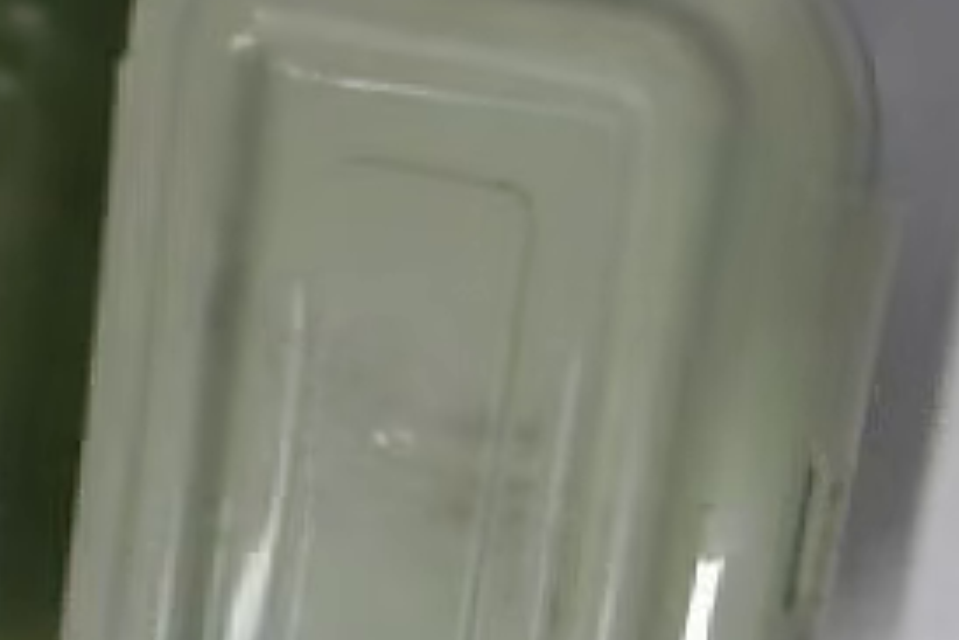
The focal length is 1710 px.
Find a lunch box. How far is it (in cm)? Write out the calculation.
Location: (463, 410)
Endpoints: (88, 390), (857, 470)
Span in pixels = √((857 - 88)² + (470 - 390)²) = 773 px
Actual span ≈ 10.7 cm
Distance = focal length × actual span / span in pixels = 1710 × 10.7 / 773 = 23.7 cm
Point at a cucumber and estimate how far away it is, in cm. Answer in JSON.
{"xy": [36, 183], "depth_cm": 25.9}
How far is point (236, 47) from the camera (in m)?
0.222
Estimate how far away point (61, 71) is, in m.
0.255
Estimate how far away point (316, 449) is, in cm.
22.6
